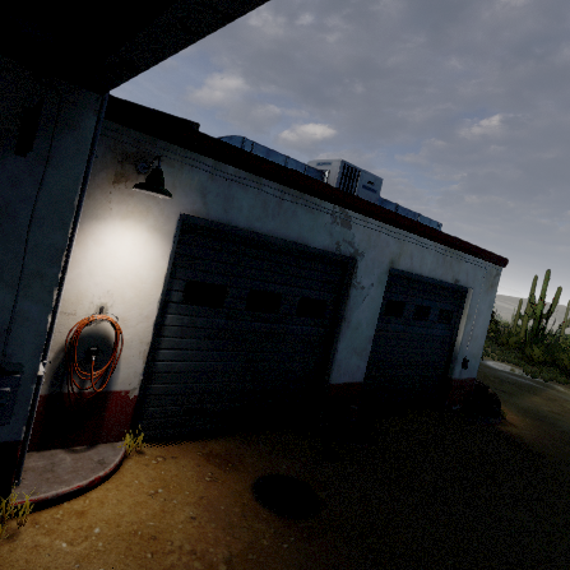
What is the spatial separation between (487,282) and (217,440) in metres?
8.28

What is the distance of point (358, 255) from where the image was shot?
7.55m

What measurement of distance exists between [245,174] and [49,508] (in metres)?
4.44

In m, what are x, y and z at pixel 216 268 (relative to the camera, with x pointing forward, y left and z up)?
(5.92, 1.00, 0.26)

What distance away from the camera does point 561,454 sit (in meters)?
10.2

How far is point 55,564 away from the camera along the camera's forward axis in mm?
3606

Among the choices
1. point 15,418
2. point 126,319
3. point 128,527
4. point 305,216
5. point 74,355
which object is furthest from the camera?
point 305,216

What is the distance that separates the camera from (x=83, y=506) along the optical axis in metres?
4.30

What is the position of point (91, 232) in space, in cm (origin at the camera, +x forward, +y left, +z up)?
(462, 221, 61)

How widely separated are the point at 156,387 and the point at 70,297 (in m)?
1.79

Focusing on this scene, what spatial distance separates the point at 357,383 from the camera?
8290mm

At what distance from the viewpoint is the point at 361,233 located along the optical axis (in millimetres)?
7476

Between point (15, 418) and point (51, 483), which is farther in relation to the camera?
point (51, 483)

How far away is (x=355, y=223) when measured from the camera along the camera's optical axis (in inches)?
288

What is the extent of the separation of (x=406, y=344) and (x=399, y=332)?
0.46 metres

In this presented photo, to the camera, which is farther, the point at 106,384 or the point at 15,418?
the point at 106,384

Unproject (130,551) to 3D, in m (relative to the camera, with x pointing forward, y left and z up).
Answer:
(3.92, 1.41, -2.43)

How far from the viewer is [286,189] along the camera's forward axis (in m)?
6.20

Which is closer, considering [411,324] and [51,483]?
[51,483]

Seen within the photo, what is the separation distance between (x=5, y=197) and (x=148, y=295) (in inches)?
84.5

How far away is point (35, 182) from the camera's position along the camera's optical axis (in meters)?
3.42

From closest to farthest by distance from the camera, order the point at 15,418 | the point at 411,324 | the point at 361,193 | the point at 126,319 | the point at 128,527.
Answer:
the point at 15,418 < the point at 128,527 < the point at 126,319 < the point at 361,193 < the point at 411,324

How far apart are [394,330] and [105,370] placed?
609cm
